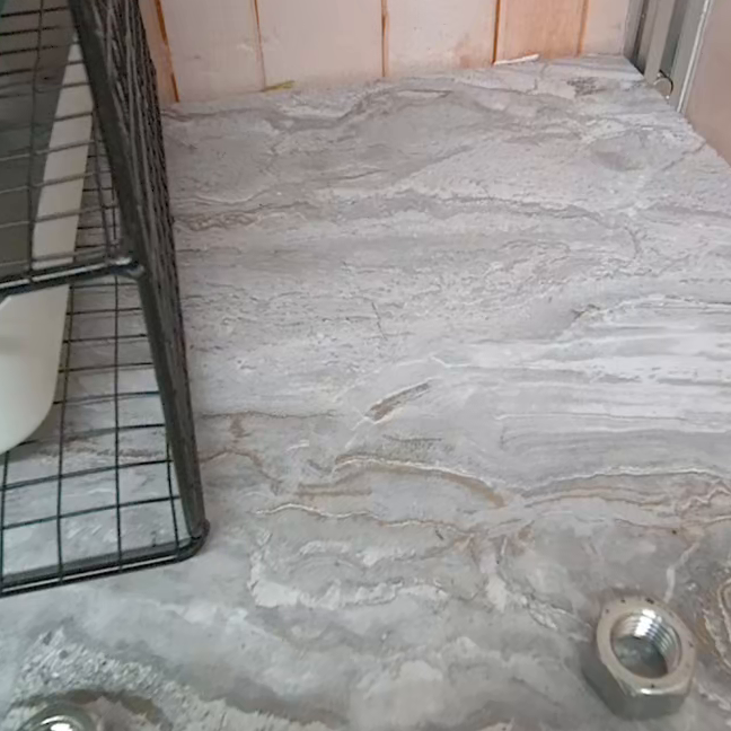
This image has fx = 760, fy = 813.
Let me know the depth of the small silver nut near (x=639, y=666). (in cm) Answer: 18.9 cm
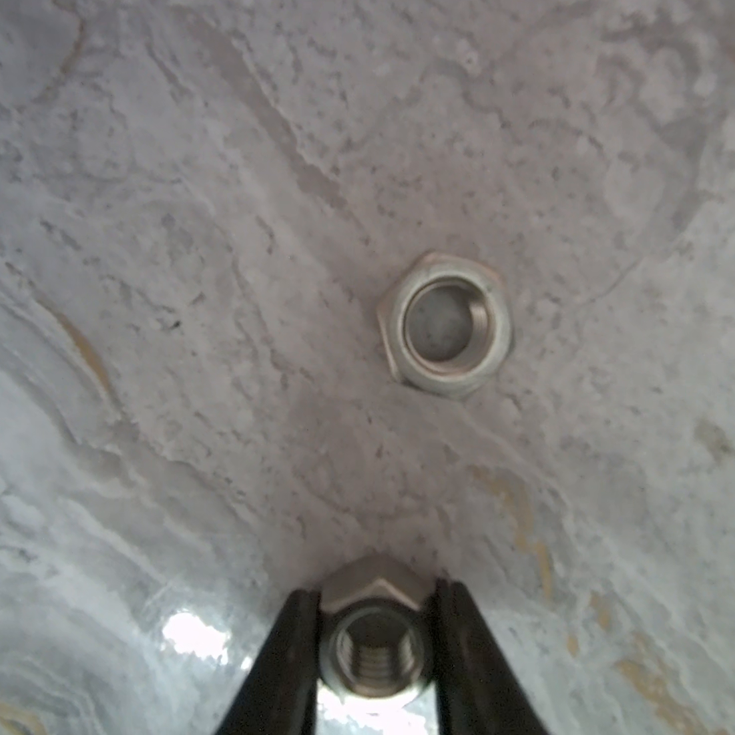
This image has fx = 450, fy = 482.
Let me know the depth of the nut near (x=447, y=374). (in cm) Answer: 8.2 cm
